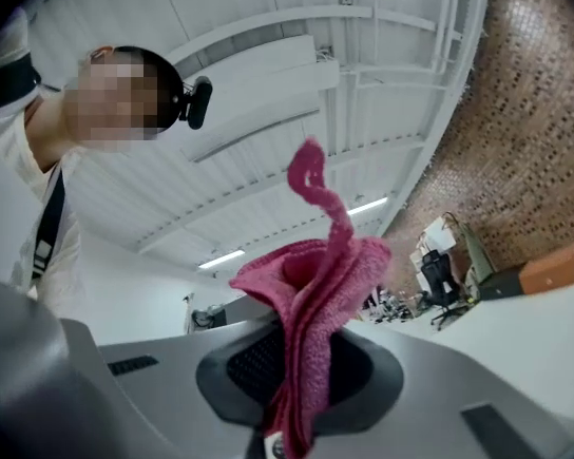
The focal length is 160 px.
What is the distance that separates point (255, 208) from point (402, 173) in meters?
3.194

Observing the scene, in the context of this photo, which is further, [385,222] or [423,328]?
[385,222]

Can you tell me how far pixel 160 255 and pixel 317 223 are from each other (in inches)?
148.09

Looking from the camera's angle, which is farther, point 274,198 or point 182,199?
point 274,198

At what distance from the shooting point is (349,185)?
2.900m

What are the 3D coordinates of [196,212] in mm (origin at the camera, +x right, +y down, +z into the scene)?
(-1490, -281, 2459)

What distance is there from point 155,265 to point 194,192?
2.142 meters

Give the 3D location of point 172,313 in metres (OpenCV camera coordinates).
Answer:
(-2.480, 1.765, 2.783)

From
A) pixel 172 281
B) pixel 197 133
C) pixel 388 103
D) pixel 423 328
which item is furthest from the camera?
pixel 172 281

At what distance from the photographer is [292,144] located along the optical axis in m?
1.943

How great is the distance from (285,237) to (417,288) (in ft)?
13.065

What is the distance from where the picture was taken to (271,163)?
7.002ft

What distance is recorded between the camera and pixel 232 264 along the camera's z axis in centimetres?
479.7

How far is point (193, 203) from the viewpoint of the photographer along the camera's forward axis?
2.363 metres

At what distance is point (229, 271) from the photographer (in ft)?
17.422

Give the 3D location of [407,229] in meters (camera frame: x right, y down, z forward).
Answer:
(3.035, -0.017, 3.353)

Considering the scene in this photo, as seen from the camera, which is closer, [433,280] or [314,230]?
[433,280]

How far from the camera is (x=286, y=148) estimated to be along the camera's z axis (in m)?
1.983

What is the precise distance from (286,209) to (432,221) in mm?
2968

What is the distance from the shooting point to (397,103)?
1541mm

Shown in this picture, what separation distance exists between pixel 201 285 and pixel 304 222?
333.1 centimetres

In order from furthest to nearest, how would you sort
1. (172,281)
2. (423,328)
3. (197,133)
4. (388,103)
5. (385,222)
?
(385,222) → (172,281) → (423,328) → (388,103) → (197,133)

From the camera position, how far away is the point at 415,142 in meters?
1.999
